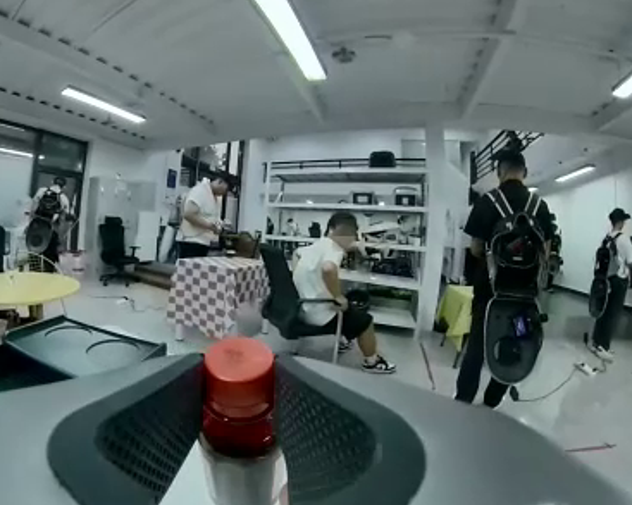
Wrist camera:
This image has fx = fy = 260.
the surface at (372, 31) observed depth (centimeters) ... 200
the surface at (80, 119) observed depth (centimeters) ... 299
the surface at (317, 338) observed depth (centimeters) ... 277
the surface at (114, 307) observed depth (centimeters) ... 257
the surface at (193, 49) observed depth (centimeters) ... 203
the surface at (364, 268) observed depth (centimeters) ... 368
